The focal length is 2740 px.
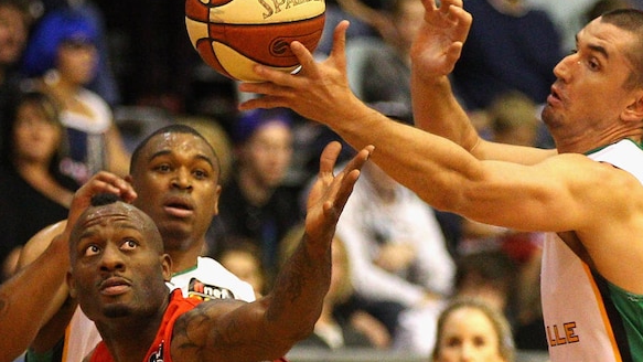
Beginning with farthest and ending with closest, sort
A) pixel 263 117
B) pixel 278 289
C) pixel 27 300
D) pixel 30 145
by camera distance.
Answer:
pixel 263 117
pixel 30 145
pixel 27 300
pixel 278 289

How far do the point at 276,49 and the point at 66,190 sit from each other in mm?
8917

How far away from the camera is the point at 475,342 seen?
1351 centimetres

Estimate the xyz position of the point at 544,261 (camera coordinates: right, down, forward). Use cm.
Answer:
(71, 26, 876)

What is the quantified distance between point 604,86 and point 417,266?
1023 centimetres

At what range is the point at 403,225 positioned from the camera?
745 inches

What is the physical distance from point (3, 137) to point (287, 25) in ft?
28.7

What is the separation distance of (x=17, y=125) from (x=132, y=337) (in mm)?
8209

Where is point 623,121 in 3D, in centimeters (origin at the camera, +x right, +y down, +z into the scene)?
(97, -19, 874)

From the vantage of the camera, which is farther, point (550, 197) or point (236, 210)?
point (236, 210)

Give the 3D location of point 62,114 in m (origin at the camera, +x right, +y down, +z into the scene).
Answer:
(-1.70, -0.44, 18.03)

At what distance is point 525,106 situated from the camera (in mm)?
20007

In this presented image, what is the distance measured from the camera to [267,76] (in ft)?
25.2

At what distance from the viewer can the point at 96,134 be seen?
18.1m

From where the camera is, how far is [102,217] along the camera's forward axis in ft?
28.0

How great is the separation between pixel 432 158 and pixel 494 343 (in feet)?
19.5

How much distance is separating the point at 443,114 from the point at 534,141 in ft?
35.1

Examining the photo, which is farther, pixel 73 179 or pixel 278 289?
pixel 73 179

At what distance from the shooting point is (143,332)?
8.58 m

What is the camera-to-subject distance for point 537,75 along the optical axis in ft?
75.2

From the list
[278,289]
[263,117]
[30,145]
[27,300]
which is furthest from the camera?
[263,117]

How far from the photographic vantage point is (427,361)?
15.4 m

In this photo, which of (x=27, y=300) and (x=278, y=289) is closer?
(x=278, y=289)
